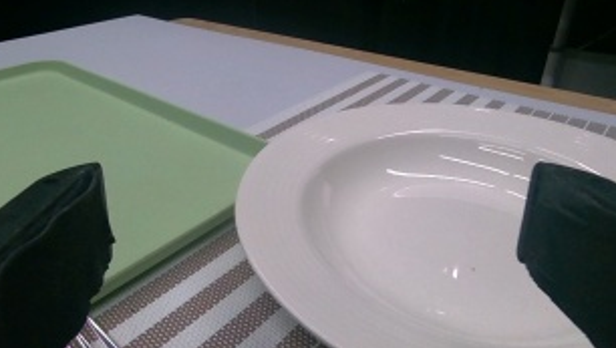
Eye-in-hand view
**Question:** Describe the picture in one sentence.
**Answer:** A gripper with two dark fingers is held over a table with a shiny white dish on a striped mat and a light green tray beside it.

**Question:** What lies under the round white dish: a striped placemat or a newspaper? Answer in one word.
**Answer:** Placemat

**Question:** Determine whether the surface at column 556, row 127 is located at a distance greater than 10 cm from the camera.
**Answer:** Yes.

**Question:** Pick the nearer of the plate at column 411, row 212 and the surface at column 268, row 274.
**Answer:** The surface at column 268, row 274.

**Question:** depth of the surface at column 278, row 157
Roughly is fine.
**Answer:** Roughly 23 cm.

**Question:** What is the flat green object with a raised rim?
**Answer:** A tray

**Question:** distance camera the surface at column 464, row 278
Roughly is fine.
**Answer:** Roughly 20 cm.

